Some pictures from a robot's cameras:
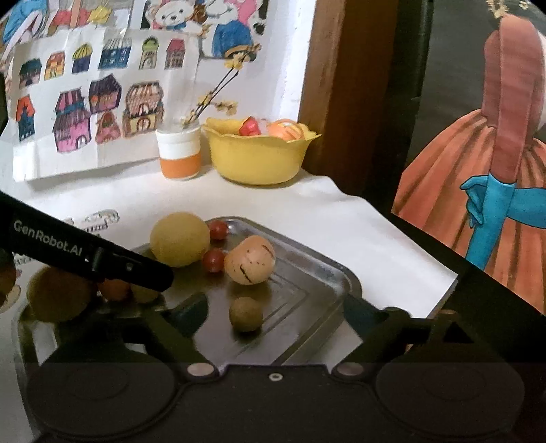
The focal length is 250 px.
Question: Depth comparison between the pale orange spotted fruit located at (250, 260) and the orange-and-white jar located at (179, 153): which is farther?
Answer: The orange-and-white jar.

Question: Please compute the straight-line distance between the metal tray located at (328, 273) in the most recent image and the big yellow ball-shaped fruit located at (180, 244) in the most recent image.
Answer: 14.4 cm.

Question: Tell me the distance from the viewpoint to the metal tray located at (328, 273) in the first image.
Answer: 24.6 cm.

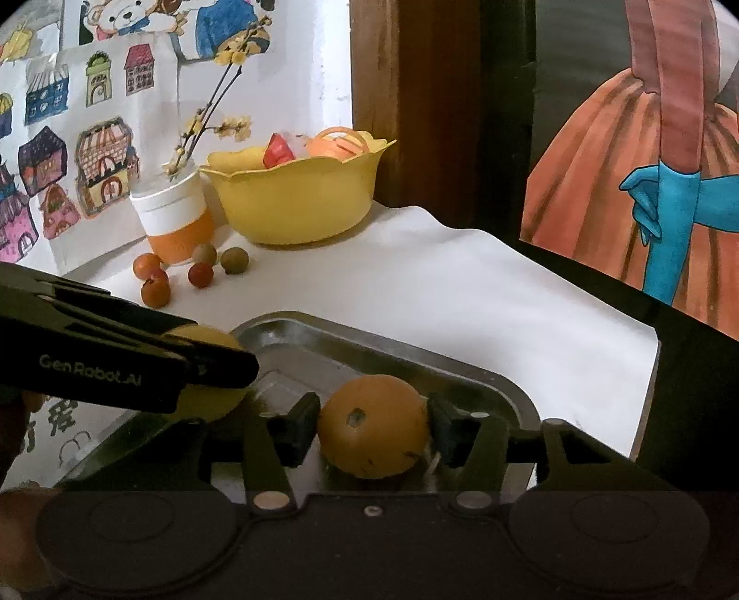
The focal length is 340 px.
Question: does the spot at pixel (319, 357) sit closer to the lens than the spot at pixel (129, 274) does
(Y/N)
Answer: Y.

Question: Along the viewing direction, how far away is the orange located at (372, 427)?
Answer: 11.3 cm.

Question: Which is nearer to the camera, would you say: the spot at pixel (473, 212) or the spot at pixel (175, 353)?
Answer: The spot at pixel (175, 353).

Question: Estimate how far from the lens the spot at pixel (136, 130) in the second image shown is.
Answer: 27.9 cm.

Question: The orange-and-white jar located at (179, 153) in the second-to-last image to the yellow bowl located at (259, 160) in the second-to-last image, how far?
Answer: 14.2 cm.

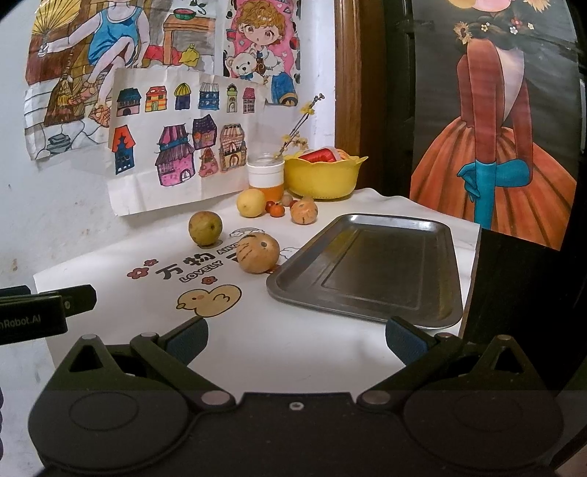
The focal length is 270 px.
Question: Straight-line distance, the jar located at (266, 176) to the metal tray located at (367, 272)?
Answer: 32.9 cm.

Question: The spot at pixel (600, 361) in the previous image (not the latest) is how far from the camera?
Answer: 21.2 cm.

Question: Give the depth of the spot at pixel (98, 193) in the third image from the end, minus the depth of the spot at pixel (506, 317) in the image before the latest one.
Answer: 10.3 cm.

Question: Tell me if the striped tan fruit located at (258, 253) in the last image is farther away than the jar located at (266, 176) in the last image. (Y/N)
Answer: N.

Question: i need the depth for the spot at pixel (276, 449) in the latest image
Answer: 4.0 cm.

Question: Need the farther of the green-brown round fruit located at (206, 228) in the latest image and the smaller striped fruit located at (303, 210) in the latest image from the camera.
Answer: The smaller striped fruit.

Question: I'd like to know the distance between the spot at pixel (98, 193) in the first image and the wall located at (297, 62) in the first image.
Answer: 49.2 cm.

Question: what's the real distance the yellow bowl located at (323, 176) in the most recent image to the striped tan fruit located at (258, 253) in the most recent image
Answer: 32.9 cm.

